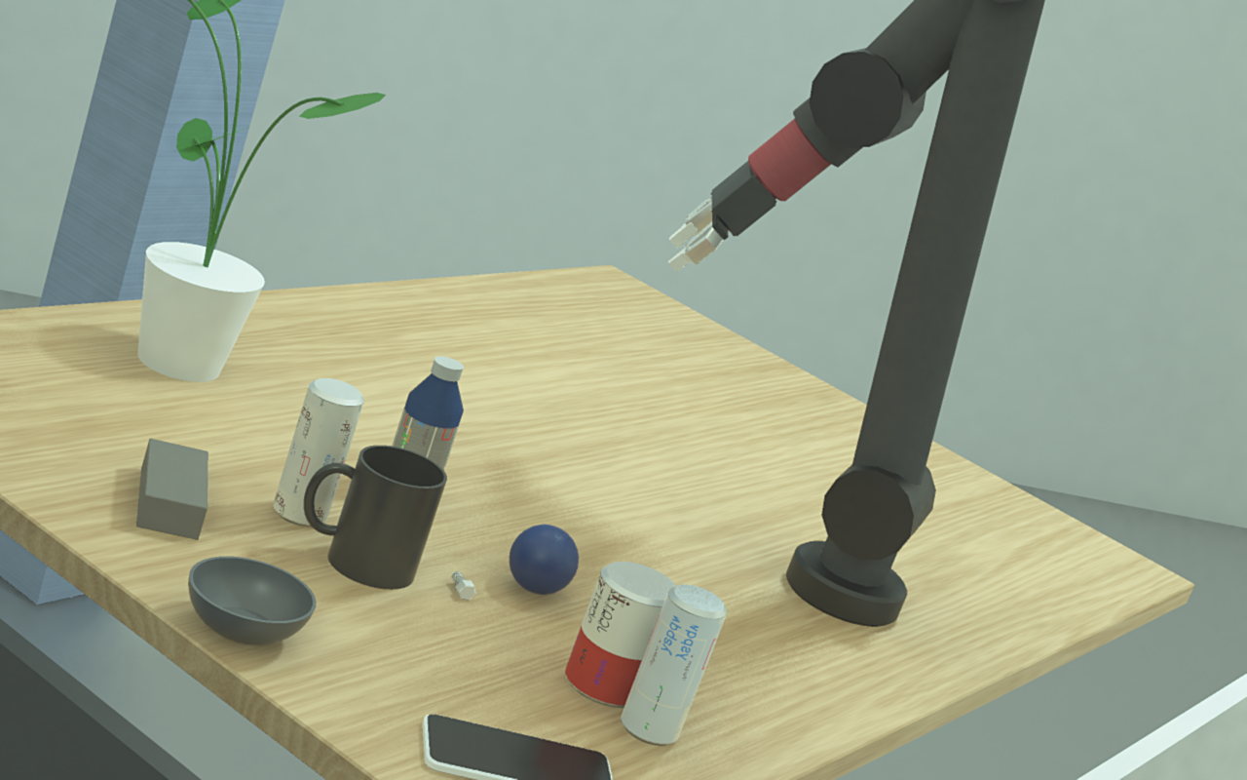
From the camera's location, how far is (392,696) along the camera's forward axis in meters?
1.724

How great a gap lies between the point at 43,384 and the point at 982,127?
0.958 metres

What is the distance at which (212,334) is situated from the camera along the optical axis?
2169 mm

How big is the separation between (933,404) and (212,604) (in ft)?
2.642

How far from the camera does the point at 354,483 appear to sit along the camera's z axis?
1886 millimetres

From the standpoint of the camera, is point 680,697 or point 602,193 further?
point 602,193

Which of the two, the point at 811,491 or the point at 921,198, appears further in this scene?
the point at 811,491

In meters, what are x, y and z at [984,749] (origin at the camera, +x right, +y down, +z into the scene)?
(0.670, 0.667, 3.883)

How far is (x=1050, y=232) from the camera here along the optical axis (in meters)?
5.114

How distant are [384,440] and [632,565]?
0.462 metres

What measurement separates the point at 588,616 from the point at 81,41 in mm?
2751

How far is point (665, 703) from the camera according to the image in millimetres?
1776

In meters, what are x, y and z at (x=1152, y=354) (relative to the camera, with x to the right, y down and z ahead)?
(1.360, -0.091, 5.369)

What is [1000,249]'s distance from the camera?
508.9cm

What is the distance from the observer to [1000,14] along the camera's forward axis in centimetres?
201.4

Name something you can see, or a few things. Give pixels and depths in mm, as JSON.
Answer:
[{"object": "phone", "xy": [505, 754], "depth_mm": 1682}, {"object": "can", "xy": [616, 632], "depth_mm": 1806}]

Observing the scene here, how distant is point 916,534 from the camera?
97.87 inches

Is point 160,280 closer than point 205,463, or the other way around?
point 205,463
